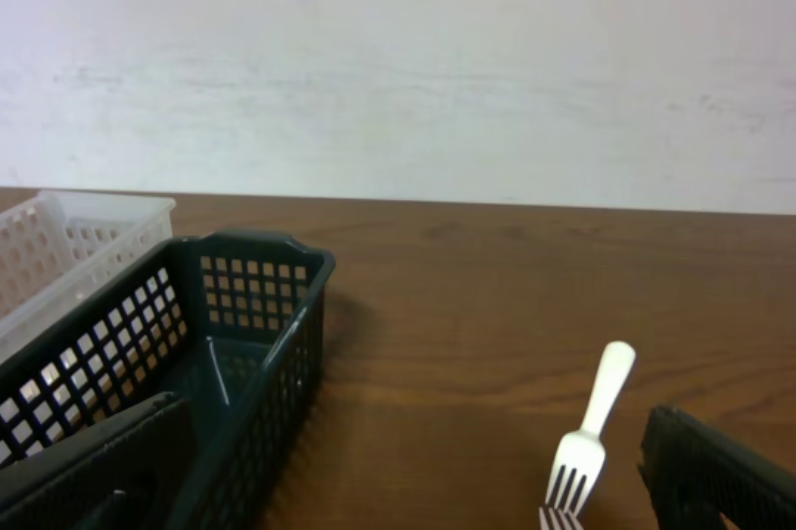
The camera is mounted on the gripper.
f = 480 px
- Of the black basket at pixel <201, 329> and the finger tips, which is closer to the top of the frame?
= the black basket at pixel <201, 329>
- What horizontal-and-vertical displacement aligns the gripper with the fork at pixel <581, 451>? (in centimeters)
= right by 9.7, down by 14.5
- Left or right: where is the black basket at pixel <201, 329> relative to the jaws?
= left
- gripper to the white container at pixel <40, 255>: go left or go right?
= left
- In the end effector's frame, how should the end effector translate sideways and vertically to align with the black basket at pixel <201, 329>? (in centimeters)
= left by 16.8, down by 13.0
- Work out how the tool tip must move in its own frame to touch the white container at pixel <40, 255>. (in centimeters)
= left by 30.1, down by 8.1, forward by 27.4
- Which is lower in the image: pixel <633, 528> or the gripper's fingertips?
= pixel <633, 528>
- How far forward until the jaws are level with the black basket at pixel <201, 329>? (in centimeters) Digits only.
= 24.4
